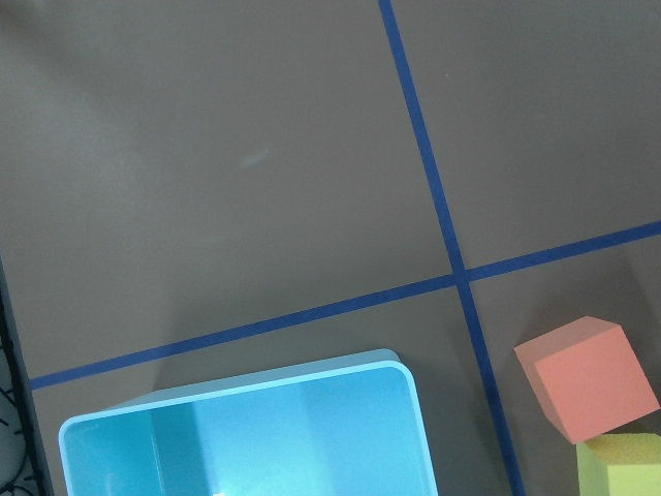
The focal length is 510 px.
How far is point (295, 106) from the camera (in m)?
0.42
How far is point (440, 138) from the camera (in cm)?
40.7
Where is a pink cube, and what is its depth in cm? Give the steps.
Position in the image: (581, 367)
Edge pixels: (562, 326), (611, 429)
Size in pixels = √((611 − 562)² + (429 − 326)²) = 114 px
Real size ≈ 7.9 cm
Distance = focal length × real size ÷ size in pixels = 510 × 7.9 ÷ 114 = 35.3 cm
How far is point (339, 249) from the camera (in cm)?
41.1
